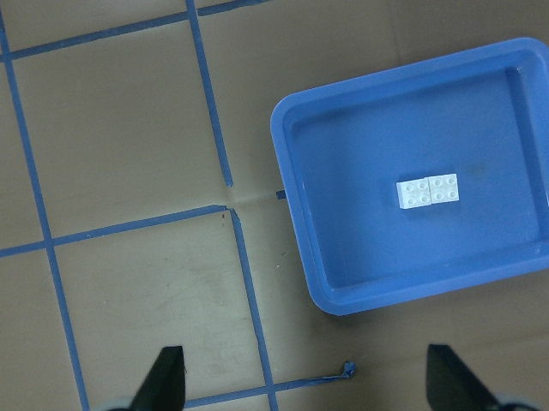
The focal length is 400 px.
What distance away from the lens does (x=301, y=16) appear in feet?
1.601

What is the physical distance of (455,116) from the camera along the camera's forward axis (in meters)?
0.486

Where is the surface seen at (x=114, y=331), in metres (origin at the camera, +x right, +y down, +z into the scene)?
(-0.207, 0.160, 0.509)

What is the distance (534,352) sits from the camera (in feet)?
1.622

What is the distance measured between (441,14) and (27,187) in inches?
21.98

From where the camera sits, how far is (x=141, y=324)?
508 millimetres

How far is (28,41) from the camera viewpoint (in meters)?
0.498

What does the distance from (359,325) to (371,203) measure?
155 mm

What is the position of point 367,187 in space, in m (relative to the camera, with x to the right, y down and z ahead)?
(0.113, -0.024, 0.493)

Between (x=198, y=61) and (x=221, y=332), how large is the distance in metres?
0.342

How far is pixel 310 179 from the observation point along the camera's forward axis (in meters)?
0.494

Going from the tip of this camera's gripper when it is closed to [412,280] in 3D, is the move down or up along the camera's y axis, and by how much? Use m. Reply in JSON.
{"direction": "down", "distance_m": 0.031}

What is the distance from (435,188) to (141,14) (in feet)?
1.367

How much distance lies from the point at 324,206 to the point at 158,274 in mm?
227

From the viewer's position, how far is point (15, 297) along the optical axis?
511 millimetres

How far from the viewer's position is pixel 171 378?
0.420 ft

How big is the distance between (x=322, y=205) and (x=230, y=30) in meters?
0.245

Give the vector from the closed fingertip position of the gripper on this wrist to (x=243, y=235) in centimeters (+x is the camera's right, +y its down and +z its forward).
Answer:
(-5.5, -2.2, 34.0)

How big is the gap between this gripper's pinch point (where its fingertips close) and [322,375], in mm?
380

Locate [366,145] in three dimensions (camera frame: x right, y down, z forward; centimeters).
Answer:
(11.1, -7.6, 49.1)

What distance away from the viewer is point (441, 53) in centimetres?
48.6

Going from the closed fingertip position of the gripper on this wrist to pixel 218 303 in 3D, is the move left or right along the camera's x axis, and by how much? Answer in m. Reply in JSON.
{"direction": "left", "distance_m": 0.086}
